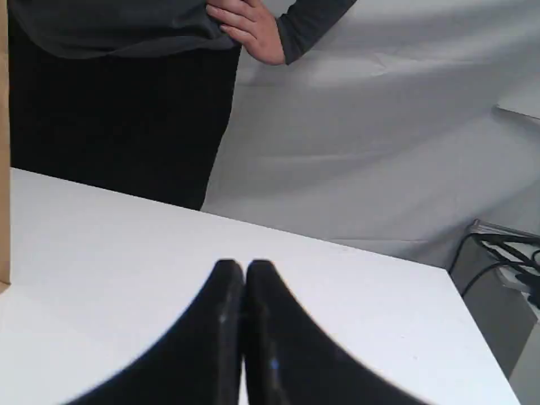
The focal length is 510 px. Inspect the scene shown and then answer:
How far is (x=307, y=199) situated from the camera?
0.980 meters

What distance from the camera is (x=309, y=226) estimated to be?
1009mm

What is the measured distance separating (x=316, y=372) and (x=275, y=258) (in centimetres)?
56.2

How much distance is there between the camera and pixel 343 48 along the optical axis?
0.853m

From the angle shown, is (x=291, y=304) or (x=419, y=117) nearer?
(x=291, y=304)

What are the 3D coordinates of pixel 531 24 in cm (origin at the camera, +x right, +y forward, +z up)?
(44.0, 87.8, 30.1)

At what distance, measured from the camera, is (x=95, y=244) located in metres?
0.565

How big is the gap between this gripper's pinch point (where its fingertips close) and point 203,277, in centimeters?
44.3

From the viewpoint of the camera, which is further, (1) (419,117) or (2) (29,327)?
(1) (419,117)

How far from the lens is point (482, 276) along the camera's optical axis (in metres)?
1.054

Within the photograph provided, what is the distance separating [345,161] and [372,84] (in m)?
0.148

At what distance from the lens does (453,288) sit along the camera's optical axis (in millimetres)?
669

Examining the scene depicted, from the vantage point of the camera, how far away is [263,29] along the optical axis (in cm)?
71.5

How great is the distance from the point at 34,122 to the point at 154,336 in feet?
1.559

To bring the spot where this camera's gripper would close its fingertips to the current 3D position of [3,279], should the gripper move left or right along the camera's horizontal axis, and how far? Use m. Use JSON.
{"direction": "left", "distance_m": 0.233}

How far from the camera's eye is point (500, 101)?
0.932 m

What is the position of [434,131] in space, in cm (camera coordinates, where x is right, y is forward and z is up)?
(29.9, 94.5, 12.9)

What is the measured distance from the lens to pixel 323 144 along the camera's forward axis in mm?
933

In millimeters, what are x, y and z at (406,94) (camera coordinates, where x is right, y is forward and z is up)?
(239, 903, 190)

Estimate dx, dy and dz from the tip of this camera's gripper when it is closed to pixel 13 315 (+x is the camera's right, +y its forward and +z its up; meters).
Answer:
(-0.211, 0.310, -0.073)

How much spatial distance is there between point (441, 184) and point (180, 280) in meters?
0.640

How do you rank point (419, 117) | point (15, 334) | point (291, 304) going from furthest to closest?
point (419, 117)
point (15, 334)
point (291, 304)

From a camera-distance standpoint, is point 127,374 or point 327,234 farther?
point 327,234

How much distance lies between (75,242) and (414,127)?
24.91 inches

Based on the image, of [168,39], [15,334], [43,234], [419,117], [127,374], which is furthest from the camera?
[419,117]

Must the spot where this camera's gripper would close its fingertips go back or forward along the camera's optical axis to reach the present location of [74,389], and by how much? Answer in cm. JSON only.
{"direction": "forward", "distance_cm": 25.5}

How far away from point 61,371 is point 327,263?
0.352 meters
